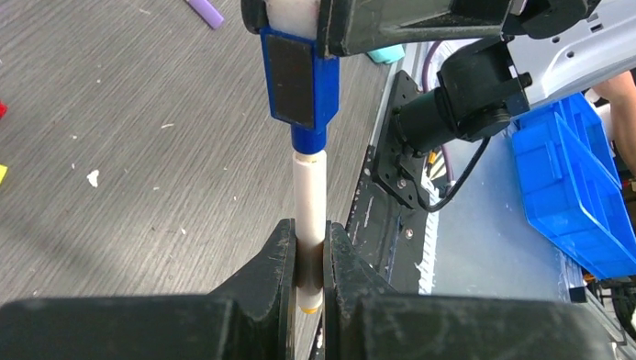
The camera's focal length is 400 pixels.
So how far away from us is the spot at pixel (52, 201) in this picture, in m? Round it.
0.21
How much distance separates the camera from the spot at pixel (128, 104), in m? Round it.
0.26
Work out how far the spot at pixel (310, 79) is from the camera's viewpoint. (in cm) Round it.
8
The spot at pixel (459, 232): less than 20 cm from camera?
no
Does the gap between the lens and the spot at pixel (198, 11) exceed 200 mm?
yes
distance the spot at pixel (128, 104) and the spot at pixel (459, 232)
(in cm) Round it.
40
